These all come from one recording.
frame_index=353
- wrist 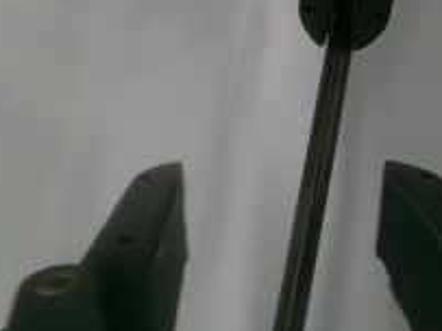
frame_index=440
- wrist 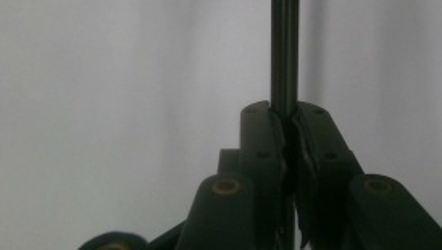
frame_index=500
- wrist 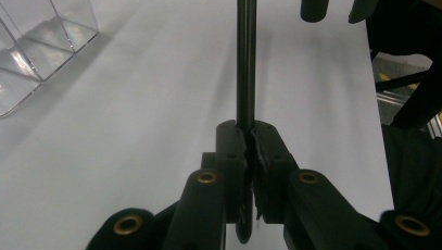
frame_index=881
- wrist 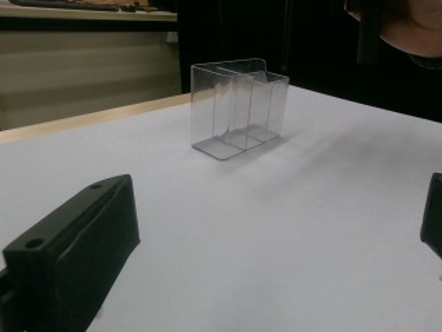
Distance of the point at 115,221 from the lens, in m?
0.078 m.
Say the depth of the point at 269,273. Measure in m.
0.211 m.
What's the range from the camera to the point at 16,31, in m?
1.253 m.
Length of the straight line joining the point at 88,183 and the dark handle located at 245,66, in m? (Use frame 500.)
0.132 m.
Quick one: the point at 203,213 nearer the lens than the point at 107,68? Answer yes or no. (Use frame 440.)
Yes.
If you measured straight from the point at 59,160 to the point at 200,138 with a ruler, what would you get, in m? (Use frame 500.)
0.101 m.
